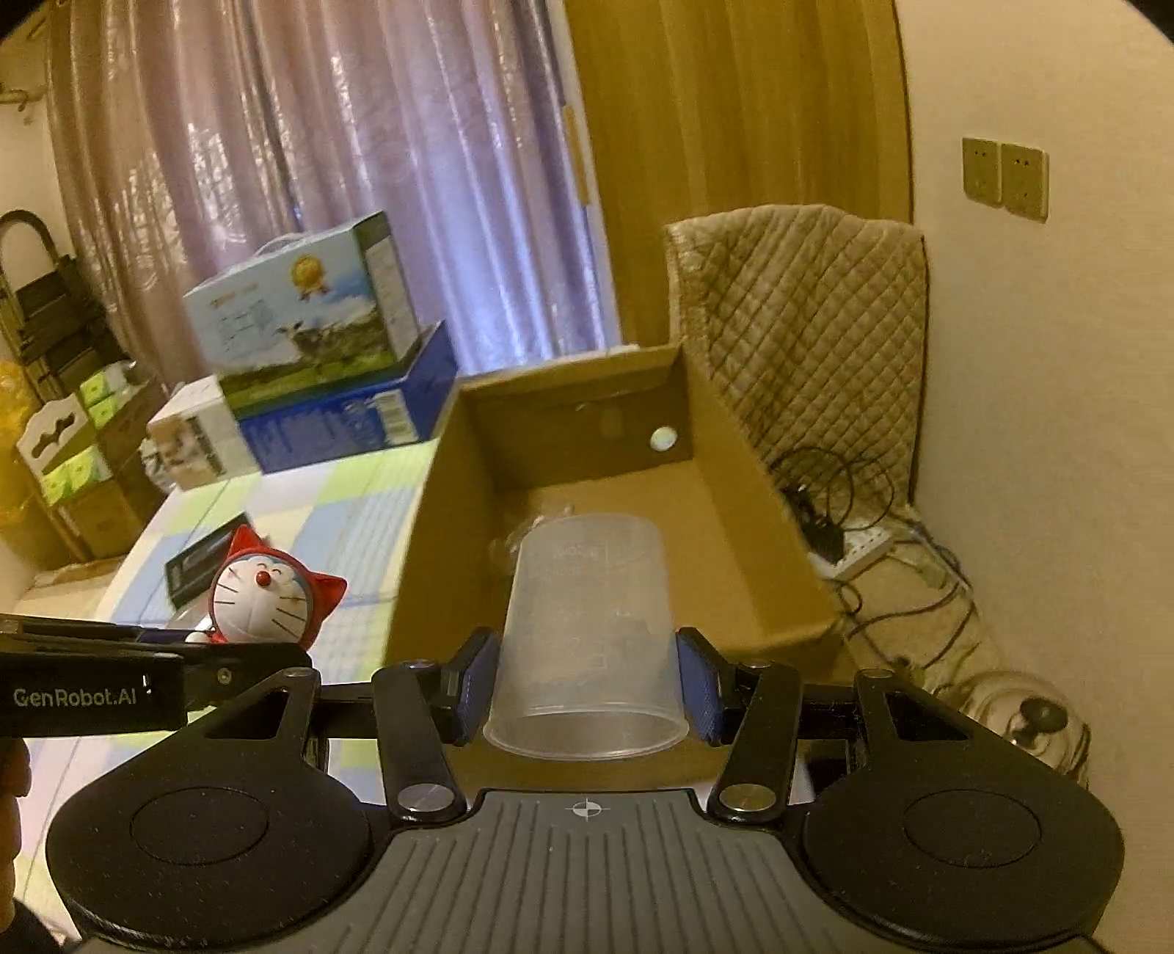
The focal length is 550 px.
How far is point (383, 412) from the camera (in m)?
0.664
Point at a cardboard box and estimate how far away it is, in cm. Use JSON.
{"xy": [312, 312], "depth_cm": 57.9}
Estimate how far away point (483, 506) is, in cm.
49.6
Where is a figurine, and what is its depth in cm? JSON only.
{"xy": [266, 597], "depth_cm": 17.0}
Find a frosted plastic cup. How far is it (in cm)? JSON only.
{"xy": [588, 684], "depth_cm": 11.8}
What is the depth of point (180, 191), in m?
1.214
